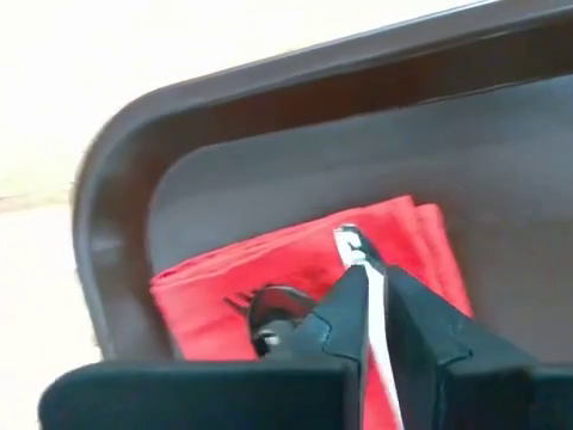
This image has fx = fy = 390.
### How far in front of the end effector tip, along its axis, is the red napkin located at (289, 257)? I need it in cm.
The red napkin is 3.0 cm ahead.

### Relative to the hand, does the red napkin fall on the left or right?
For the red napkin, it's left.

